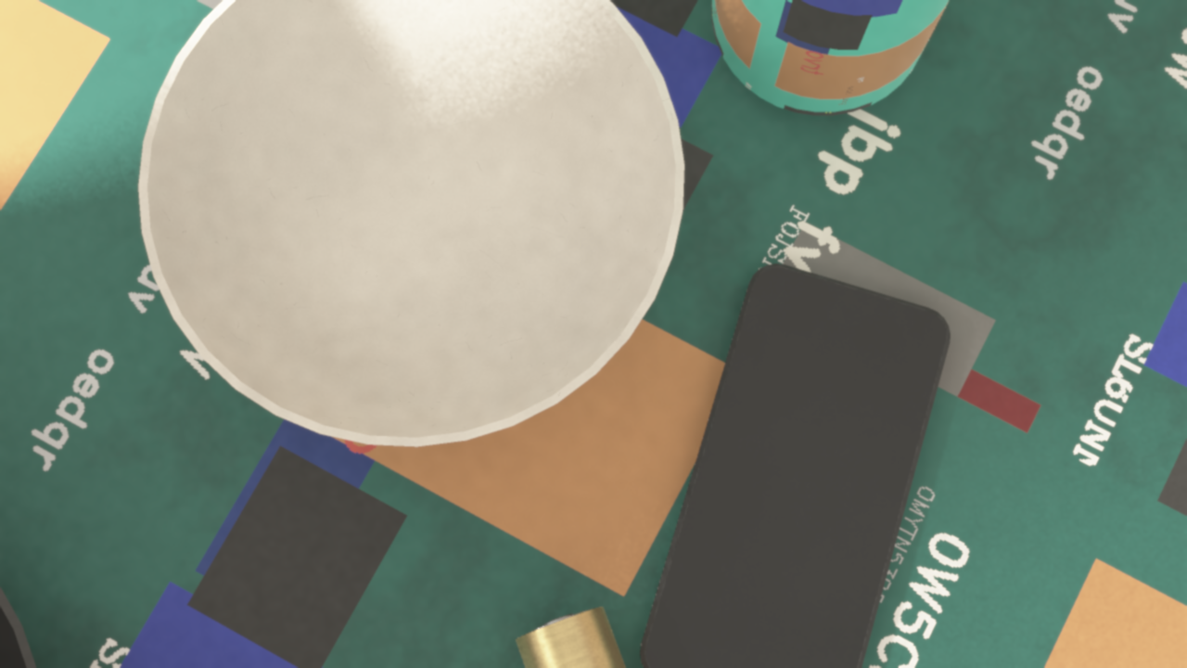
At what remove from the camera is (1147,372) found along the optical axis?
613 millimetres

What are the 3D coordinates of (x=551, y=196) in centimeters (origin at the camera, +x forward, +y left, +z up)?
(62.1, 1.6, 5.2)

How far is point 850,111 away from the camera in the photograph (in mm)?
628

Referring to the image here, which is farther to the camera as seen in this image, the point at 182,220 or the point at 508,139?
the point at 508,139

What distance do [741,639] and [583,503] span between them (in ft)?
0.248

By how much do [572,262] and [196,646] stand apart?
7.72 inches

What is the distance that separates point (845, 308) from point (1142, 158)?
0.133 metres

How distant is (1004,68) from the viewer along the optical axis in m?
0.638

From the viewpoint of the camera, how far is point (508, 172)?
2.052ft

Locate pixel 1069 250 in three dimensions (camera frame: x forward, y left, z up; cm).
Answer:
(62.3, -18.1, 3.2)

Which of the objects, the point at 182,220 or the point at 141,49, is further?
the point at 141,49

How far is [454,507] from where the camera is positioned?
1.978 feet

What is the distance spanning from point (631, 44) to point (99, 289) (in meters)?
0.223

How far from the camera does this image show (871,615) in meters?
0.587

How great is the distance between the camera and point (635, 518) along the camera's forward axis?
60.2 centimetres

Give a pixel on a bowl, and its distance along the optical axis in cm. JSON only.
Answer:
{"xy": [411, 206], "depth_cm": 62.3}

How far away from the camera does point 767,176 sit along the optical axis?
62.9cm
